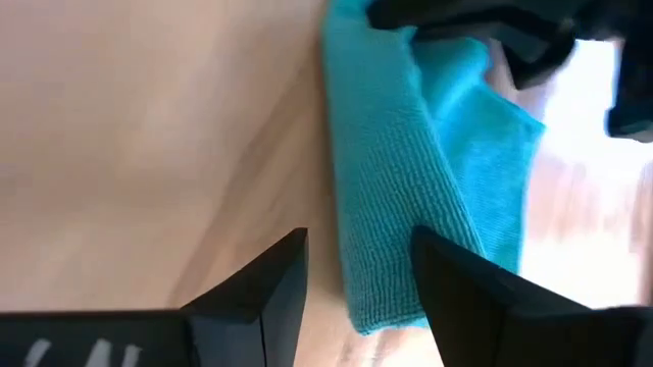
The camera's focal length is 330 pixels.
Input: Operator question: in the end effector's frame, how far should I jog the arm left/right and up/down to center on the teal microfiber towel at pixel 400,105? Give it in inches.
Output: The gripper should go 0.6 in right and 1.6 in up.
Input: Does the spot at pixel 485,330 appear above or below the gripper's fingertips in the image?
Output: The spot at pixel 485,330 appears below the gripper's fingertips in the image.
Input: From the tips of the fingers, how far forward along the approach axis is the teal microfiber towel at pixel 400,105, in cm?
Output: 3.1 cm.
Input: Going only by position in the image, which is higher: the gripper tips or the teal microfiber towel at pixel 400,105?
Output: In the image, the teal microfiber towel at pixel 400,105 appears higher than the gripper tips.
